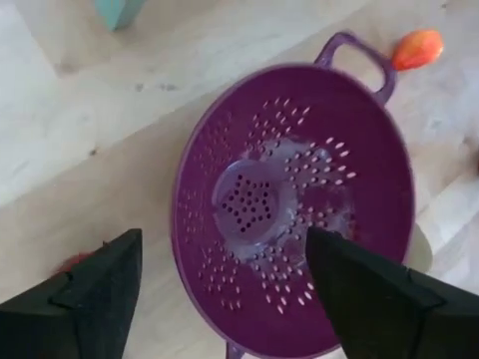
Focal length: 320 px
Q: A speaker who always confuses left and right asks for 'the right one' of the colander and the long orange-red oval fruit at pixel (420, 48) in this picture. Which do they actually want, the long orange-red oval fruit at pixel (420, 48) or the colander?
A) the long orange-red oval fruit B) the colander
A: B) the colander
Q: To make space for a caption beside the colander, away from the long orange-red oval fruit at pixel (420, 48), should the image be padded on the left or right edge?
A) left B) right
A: A) left
